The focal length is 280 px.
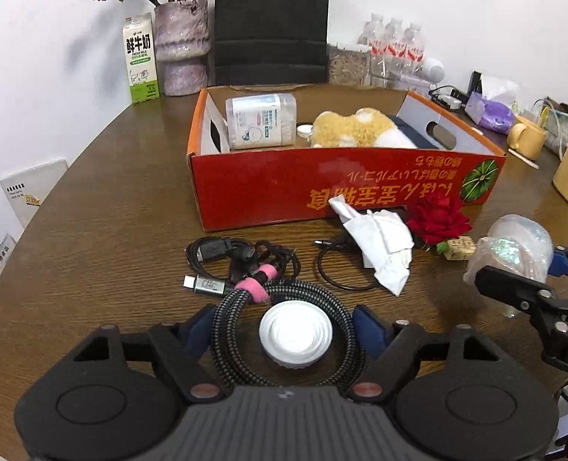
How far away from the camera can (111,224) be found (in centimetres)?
24.1

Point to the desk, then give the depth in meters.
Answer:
[103, 223], 0.244 meters

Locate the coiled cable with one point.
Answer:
[223,330]

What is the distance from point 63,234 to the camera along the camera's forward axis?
0.752 feet

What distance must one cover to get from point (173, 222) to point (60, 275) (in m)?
0.124

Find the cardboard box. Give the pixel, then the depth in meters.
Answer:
(289, 185), 0.211 meters

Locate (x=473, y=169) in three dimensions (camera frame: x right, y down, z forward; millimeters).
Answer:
(196, -66, 236)

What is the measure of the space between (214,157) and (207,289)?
3.53 inches

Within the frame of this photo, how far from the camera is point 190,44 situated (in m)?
0.499

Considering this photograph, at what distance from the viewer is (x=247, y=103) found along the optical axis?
30.6cm

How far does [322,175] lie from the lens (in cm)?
21.0

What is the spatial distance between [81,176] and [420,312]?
0.434m

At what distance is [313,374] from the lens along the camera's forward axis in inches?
5.70

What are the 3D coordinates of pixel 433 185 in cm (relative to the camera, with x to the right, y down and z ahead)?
(14.5, -4.5, 24.2)

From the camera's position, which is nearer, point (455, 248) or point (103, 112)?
point (455, 248)

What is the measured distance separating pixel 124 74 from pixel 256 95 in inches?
22.61

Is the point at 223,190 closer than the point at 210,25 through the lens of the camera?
Yes

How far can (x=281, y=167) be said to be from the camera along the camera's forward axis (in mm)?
198

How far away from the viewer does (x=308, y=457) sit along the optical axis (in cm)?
3.8

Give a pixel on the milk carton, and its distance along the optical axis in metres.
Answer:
[141,58], 0.511 metres

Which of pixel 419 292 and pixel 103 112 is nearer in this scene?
pixel 419 292
